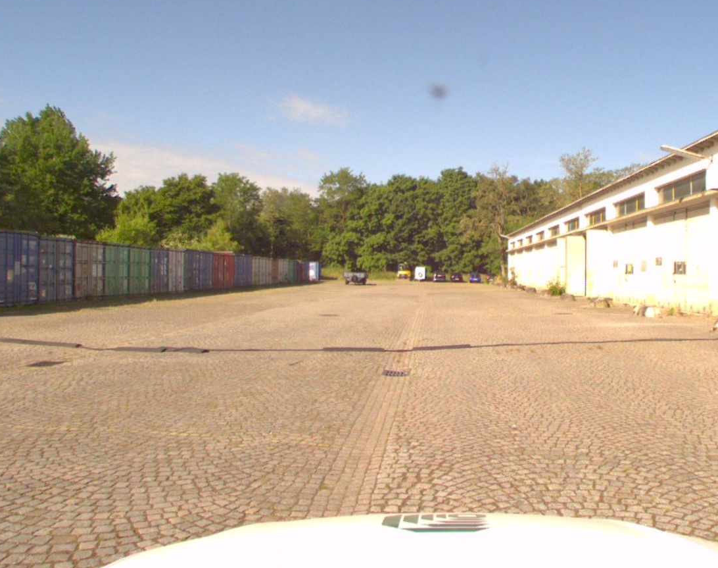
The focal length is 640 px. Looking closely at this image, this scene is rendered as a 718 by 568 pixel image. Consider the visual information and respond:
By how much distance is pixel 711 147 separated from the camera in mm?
19183

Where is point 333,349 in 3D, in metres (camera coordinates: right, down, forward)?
(-0.43, 1.27, 12.64)

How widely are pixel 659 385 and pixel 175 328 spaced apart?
1354 cm

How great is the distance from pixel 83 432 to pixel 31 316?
15929mm

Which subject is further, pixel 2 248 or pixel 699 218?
pixel 2 248

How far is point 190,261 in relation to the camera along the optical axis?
4023cm

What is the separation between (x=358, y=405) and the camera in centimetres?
769

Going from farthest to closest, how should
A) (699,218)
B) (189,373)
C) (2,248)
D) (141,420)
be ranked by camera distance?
(2,248) > (699,218) > (189,373) > (141,420)

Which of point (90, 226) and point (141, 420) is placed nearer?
point (141, 420)

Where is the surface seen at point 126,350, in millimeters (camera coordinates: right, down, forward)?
(-4379, 1253, 12900)

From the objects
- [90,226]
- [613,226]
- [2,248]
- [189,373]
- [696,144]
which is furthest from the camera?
[90,226]

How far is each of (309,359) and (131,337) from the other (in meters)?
6.11

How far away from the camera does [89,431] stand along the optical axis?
20.6ft

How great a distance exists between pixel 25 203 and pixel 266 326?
42504 millimetres

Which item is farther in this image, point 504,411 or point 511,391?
point 511,391

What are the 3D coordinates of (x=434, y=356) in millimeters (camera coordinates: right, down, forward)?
(1496, 1351, 11978)

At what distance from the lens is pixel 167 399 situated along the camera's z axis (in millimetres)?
7937

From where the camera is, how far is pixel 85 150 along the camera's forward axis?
62.8 metres

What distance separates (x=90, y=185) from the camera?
62.7m

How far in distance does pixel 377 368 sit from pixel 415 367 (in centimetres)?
68

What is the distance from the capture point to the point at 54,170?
58.6 meters

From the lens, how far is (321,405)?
7.56 metres

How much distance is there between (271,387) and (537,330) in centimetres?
951
